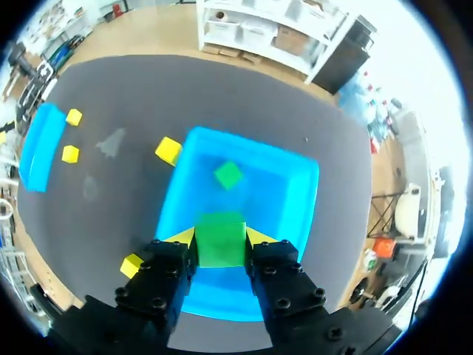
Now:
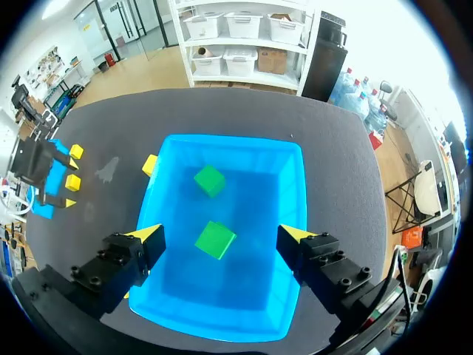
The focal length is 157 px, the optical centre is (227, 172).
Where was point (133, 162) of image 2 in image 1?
[140, 138]
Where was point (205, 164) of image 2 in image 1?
[225, 159]
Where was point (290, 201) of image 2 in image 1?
[298, 212]
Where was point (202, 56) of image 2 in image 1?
[219, 20]
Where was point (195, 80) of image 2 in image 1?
[205, 42]
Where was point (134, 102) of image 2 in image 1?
[145, 66]
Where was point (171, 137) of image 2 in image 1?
[197, 131]
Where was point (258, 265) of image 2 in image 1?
hidden
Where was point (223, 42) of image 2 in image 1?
[245, 11]
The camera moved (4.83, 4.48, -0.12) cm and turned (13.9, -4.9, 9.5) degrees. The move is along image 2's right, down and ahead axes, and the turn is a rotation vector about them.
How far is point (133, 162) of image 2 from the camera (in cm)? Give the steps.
Match in image 1: (140, 138)
Lens distortion: too large to triangulate
Depth ≈ 26.3 cm
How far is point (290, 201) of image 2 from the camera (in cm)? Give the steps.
Match in image 1: (298, 212)
Lens distortion: too large to triangulate
Depth ≈ 16.3 cm
